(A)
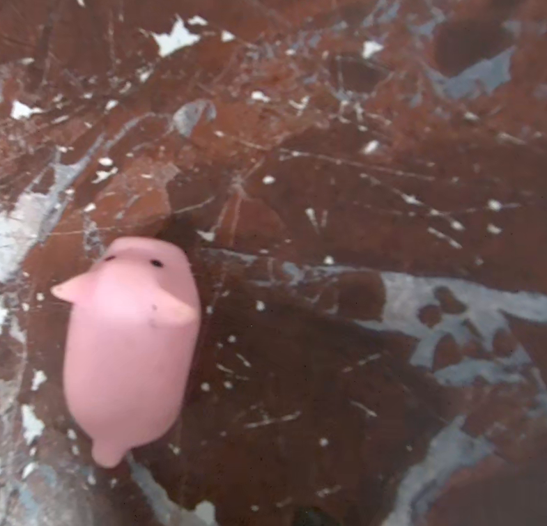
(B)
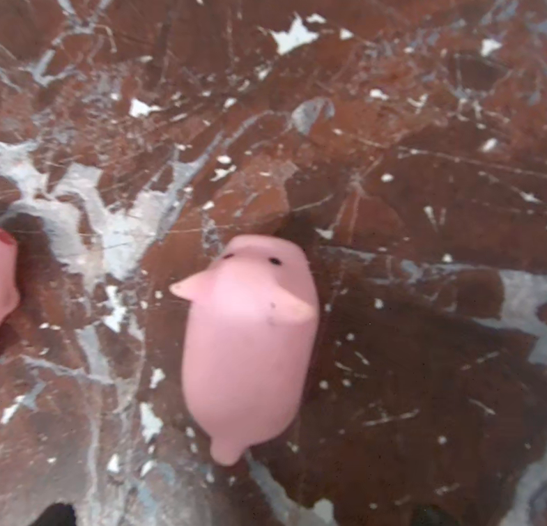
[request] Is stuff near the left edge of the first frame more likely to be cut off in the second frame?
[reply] no
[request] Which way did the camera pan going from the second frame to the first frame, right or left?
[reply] right
